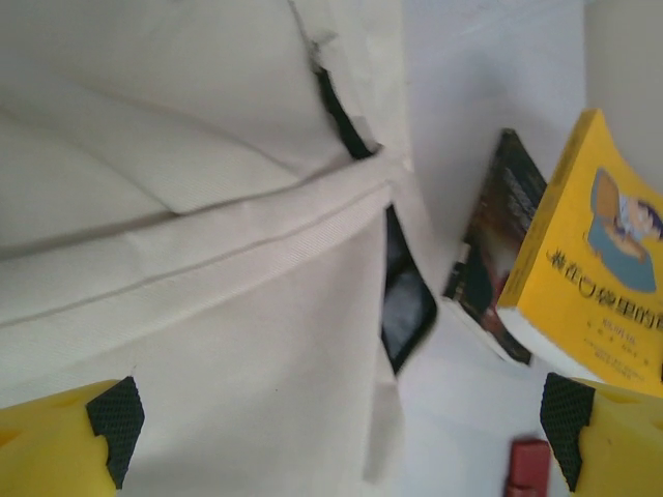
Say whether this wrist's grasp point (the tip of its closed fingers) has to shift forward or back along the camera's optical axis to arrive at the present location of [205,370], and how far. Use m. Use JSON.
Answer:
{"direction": "forward", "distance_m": 0.076}

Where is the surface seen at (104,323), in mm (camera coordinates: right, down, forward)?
(-81, 28, 144)

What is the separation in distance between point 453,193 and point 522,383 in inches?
9.35

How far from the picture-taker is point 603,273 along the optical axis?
28.2cm

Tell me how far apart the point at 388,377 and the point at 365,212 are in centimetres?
11.3

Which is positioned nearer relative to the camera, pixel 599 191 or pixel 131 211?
pixel 131 211

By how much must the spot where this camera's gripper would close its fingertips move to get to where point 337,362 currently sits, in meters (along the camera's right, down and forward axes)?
(0.001, 0.026, 0.118)

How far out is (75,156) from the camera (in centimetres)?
14.7

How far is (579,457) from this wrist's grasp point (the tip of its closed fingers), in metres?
0.05

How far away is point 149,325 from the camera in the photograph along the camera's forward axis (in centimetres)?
15.3

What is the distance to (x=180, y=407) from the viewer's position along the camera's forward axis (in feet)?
0.53

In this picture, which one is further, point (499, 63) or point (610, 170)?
point (499, 63)

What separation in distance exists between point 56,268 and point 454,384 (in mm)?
324

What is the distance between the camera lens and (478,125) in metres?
0.40

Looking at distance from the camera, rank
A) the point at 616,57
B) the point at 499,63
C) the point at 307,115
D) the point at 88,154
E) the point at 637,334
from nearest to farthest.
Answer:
the point at 88,154 → the point at 307,115 → the point at 637,334 → the point at 499,63 → the point at 616,57

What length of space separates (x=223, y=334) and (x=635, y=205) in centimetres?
33.3

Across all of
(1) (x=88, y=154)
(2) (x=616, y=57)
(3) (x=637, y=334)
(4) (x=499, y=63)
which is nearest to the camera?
(1) (x=88, y=154)

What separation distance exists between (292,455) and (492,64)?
1.338ft

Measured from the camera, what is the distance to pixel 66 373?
5.44 inches

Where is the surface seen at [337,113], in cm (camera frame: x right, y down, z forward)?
(0.2, -6.8, 20.9)

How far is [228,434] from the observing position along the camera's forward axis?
173 millimetres

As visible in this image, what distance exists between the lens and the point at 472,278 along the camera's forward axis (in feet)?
1.23

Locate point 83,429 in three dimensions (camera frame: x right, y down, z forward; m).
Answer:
(-0.047, 0.034, 0.076)

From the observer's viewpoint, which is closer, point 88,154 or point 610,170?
point 88,154

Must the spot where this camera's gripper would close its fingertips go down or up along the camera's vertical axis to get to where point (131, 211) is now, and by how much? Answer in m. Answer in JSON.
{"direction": "up", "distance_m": 0.048}

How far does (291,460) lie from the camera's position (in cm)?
18.8
